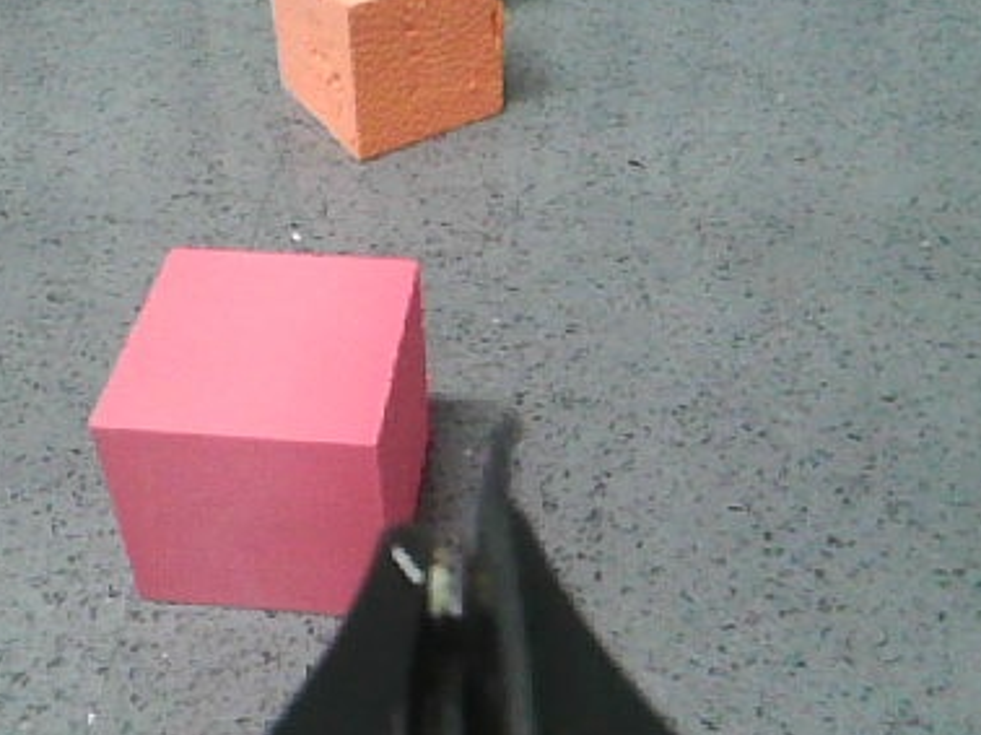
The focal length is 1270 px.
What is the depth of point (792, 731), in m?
0.272
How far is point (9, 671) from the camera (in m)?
0.292
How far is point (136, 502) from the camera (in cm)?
28.1
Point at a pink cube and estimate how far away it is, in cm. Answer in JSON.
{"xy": [260, 427], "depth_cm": 26.5}
